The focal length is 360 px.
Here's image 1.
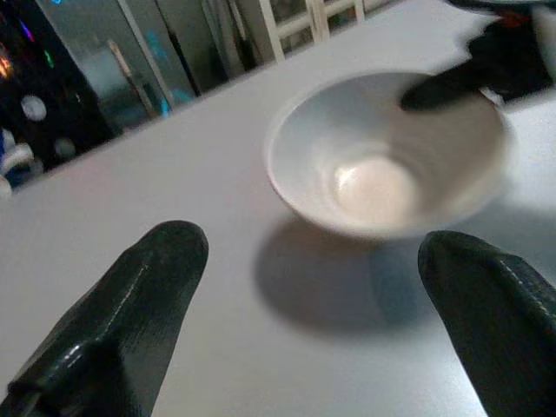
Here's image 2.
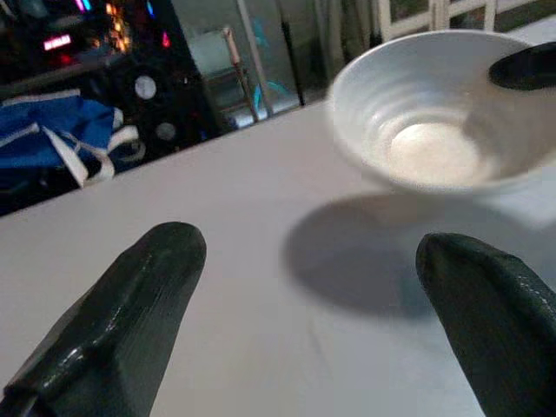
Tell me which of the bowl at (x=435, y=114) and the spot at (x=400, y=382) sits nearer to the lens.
spot at (x=400, y=382)
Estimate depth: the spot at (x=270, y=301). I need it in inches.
10.9
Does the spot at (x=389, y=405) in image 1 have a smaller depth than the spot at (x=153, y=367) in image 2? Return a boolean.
False
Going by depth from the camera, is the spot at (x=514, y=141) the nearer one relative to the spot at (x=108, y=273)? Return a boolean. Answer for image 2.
False
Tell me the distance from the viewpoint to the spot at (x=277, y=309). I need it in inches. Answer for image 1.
9.5
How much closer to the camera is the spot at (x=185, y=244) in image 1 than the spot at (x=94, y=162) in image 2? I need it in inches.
21.7
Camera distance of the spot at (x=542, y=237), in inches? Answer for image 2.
10.3
